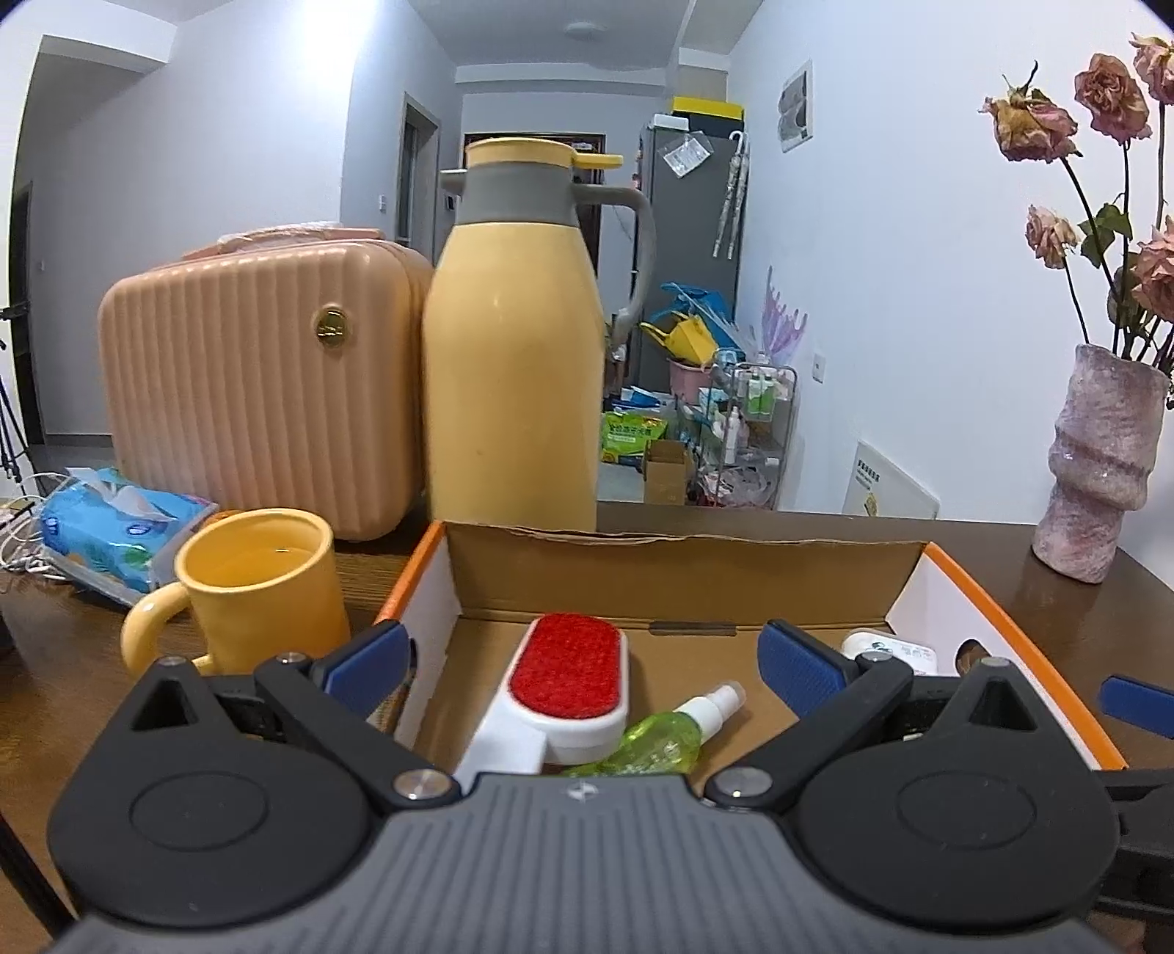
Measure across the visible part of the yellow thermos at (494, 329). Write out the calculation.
Physical size ≈ 14.3 cm
Endpoints: (423, 320), (615, 345)
Size in pixels = √((615 - 423)² + (345 - 320)²) = 194 px
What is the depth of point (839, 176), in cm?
143.7
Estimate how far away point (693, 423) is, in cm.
240.9
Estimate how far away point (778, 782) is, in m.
0.060
